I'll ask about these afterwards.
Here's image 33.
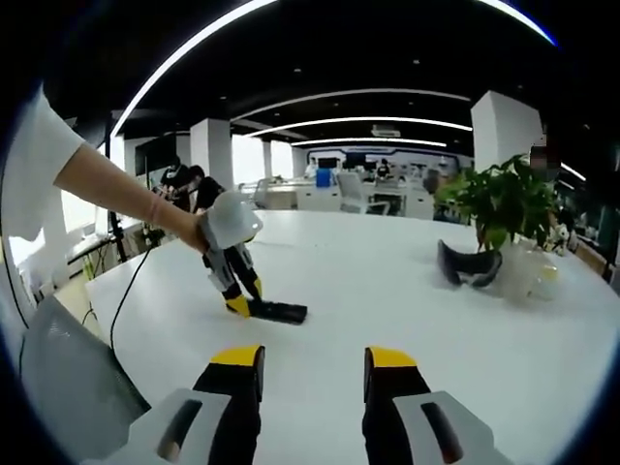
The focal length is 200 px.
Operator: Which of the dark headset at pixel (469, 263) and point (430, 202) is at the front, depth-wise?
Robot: The dark headset at pixel (469, 263) is in front.
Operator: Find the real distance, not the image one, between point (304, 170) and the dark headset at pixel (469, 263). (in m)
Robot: ~5.57 m
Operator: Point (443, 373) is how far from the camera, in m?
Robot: The depth is 0.19 m.
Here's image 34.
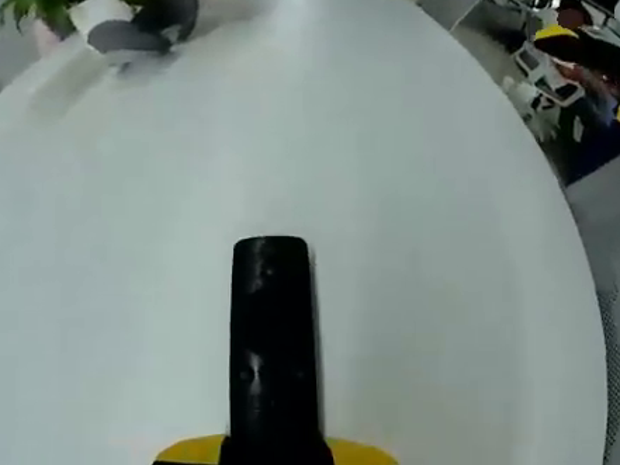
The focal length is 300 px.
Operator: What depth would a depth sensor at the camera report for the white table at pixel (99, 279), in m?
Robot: Estimated at 0.14 m.
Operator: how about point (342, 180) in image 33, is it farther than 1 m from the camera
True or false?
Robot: true
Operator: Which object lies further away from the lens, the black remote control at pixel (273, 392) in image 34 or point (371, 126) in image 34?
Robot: That would be point (371, 126) in image 34.
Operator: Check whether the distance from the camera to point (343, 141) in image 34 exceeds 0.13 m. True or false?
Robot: true
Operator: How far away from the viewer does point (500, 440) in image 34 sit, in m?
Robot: Approximately 0.11 m.
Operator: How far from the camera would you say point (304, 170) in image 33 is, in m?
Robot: 5.46 m from the camera.
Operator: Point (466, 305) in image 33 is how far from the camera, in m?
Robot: Maybe 0.31 m.
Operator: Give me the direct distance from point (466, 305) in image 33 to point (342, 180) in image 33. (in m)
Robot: That's roughly 2.13 m.
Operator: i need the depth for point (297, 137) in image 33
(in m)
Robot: Estimated at 5.04 m.
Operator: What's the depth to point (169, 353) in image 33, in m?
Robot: Around 0.23 m.
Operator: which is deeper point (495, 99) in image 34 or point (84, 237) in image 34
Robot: Looks like point (495, 99) in image 34.
